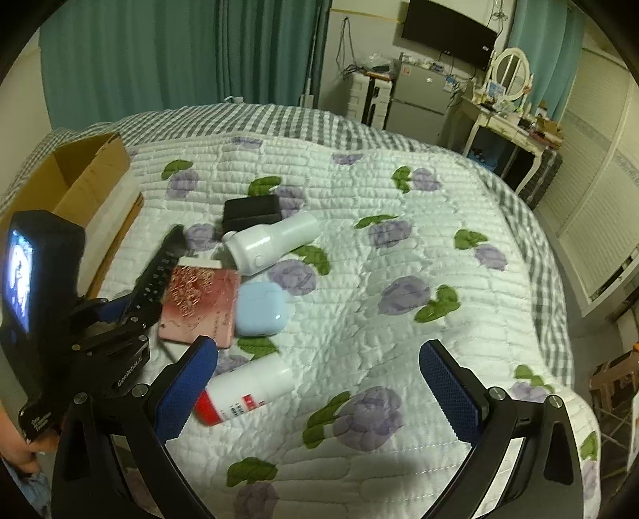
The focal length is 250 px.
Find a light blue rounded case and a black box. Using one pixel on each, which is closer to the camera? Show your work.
Light blue rounded case: at (260, 310), depth: about 20.2 cm
Black box: at (252, 212), depth: about 25.0 cm
Depths: 20.2 < 25.0
Closer to the camera: light blue rounded case
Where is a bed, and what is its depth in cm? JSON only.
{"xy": [399, 240], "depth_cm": 24.6}
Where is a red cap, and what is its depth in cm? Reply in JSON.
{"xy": [208, 409], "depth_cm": 13.9}
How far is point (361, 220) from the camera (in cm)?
28.6
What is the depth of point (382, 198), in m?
0.299
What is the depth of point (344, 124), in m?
0.390
